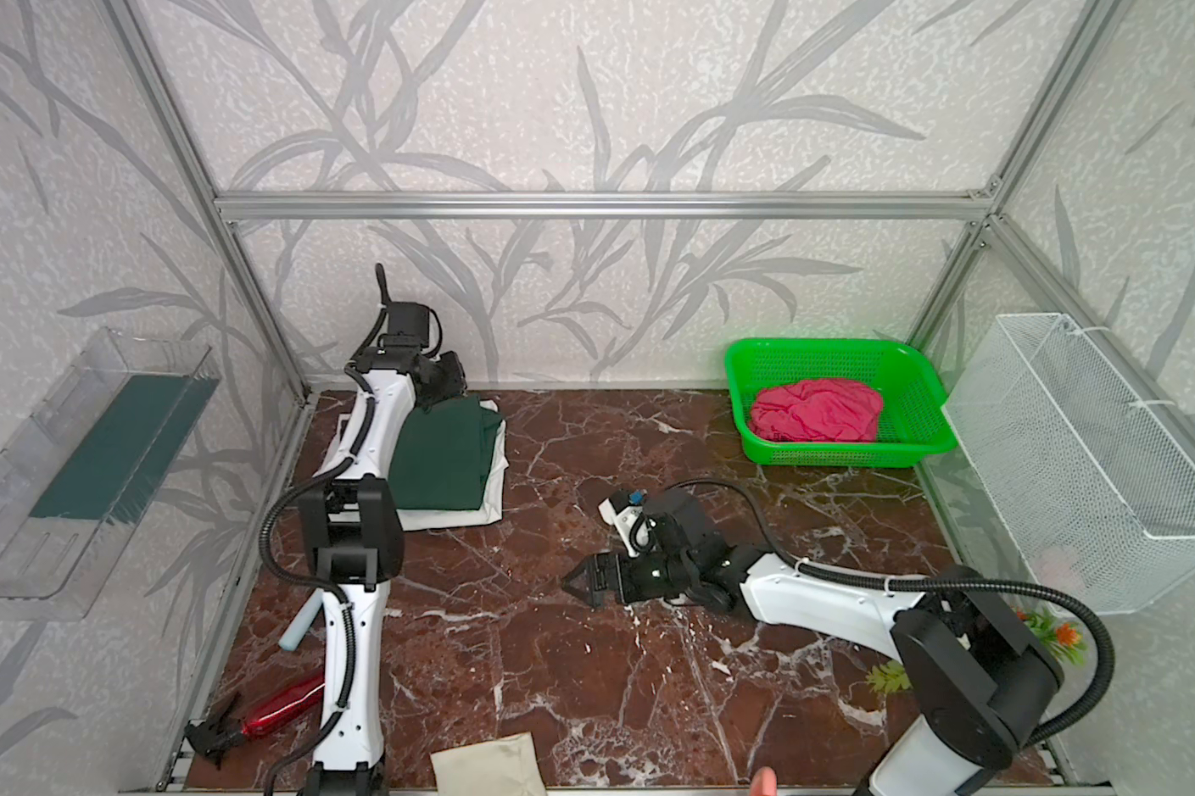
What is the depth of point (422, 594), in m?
0.96
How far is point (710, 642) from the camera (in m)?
0.91
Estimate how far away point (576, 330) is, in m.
1.19
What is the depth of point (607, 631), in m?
0.92
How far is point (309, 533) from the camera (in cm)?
66.6
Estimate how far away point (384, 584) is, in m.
0.71
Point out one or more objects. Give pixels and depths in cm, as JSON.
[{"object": "pink crumpled t-shirt", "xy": [831, 410], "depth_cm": 113.1}]
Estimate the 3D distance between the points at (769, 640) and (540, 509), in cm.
41.3
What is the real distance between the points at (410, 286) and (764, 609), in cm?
80.6
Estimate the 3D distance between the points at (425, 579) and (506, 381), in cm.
46.1
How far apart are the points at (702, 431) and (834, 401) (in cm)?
23.9
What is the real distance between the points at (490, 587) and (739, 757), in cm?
41.9
